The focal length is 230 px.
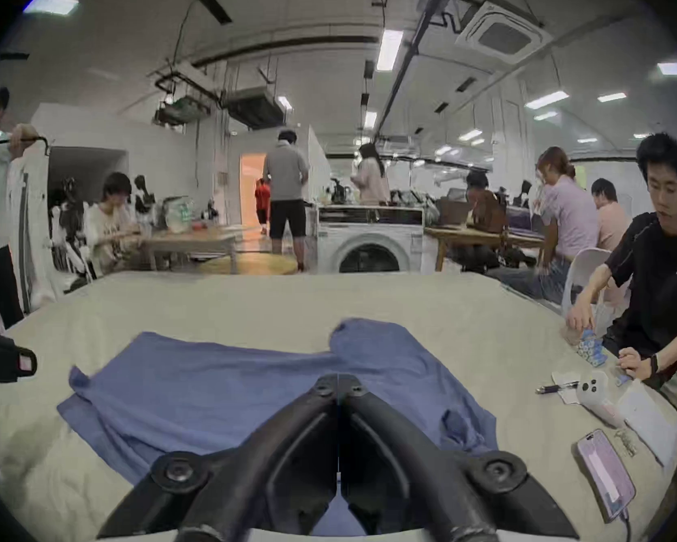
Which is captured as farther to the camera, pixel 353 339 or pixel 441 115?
pixel 441 115

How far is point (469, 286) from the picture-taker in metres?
0.799

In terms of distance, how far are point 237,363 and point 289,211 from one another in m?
2.341

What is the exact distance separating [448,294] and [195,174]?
6392mm

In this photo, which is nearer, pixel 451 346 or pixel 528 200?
pixel 451 346

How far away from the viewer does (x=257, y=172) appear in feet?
18.898

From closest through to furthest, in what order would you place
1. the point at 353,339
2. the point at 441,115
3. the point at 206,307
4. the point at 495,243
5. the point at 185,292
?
the point at 353,339 → the point at 206,307 → the point at 185,292 → the point at 495,243 → the point at 441,115

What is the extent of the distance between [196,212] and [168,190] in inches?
40.85

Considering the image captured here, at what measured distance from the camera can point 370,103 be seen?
20.032 feet

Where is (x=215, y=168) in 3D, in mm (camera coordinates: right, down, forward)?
(-3161, -2664, 5021)

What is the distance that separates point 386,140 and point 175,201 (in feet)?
25.294

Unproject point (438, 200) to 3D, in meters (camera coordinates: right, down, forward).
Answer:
(0.685, -0.490, 1.446)

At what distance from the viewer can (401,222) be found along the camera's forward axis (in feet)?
3.884

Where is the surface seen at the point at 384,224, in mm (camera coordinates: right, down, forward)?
(241, -244, 1186)

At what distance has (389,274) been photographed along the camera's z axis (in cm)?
96.8

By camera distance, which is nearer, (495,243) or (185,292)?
(185,292)

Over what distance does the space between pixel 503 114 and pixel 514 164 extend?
1448 mm

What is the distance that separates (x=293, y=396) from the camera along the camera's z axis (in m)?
0.299

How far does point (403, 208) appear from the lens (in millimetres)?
1176

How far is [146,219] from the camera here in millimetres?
1039

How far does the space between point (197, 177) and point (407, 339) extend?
6.425 metres

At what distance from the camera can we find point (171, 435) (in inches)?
7.78

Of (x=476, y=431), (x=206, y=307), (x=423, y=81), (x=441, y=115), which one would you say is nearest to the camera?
(x=476, y=431)
